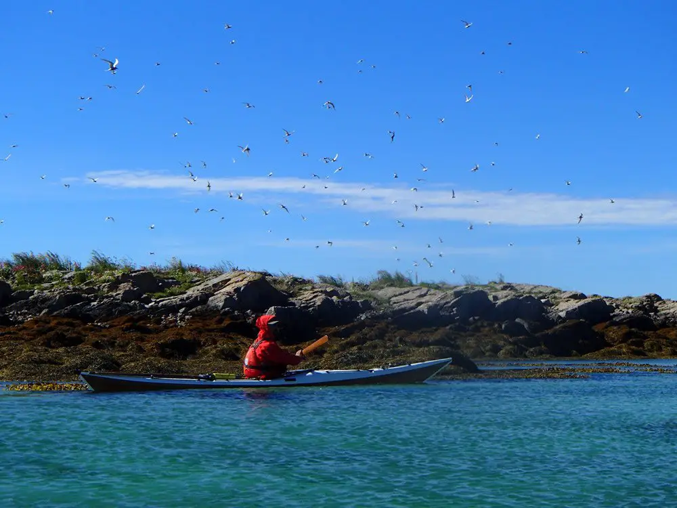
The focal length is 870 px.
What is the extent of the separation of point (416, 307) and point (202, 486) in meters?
35.1

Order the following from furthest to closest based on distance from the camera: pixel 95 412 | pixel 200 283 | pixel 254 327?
pixel 200 283
pixel 254 327
pixel 95 412

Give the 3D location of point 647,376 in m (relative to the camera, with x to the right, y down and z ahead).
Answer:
(12.44, 4.95, 35.00)

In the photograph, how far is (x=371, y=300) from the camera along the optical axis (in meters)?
50.7

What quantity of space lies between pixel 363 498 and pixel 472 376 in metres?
19.9

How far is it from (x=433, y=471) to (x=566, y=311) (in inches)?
1457

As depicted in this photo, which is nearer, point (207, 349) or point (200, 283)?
point (207, 349)

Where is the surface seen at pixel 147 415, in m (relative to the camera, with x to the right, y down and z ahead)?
(-5.08, 4.29, 23.11)

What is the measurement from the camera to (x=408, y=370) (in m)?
30.8

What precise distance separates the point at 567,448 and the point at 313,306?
26994mm

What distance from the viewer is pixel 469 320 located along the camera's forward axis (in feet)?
161

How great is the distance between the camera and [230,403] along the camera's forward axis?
25.7m

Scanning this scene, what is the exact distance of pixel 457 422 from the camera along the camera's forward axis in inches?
877

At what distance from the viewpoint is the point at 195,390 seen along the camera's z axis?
94.3 feet

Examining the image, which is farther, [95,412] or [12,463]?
[95,412]

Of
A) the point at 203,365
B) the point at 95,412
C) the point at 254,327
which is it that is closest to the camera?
the point at 95,412

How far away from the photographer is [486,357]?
147ft

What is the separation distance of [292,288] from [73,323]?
42.9 ft

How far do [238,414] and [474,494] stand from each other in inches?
407

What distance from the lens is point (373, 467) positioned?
16719 mm

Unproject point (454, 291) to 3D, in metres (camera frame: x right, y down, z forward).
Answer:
(6.81, 2.20, 50.97)

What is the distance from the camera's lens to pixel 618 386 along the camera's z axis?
103 ft

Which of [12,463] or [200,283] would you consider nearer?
[12,463]
